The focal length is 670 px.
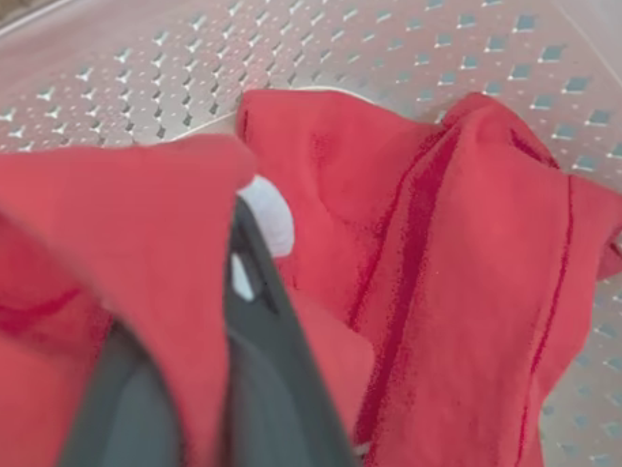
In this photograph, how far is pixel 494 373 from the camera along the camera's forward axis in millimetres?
182

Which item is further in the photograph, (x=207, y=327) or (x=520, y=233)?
(x=520, y=233)

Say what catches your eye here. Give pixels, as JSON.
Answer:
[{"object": "clothing", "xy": [59, 241]}]

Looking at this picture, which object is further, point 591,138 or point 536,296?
point 591,138

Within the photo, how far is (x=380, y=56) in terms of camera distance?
0.808 feet

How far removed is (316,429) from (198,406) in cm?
1.2

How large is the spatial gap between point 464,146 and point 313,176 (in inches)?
1.93

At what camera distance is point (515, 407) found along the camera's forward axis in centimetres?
18.2

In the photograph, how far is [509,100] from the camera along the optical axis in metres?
0.237

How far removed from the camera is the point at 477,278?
188mm

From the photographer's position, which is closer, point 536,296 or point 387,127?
point 536,296

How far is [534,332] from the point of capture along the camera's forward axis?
181 millimetres

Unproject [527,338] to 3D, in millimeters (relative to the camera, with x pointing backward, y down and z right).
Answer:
(-180, 26, 55)

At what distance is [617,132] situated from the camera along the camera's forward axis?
0.216 m

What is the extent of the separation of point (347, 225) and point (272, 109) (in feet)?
0.169

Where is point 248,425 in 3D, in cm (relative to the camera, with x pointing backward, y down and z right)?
(-6.6, 1.9, -0.6)

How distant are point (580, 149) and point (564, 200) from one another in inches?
1.51

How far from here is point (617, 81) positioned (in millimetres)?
204
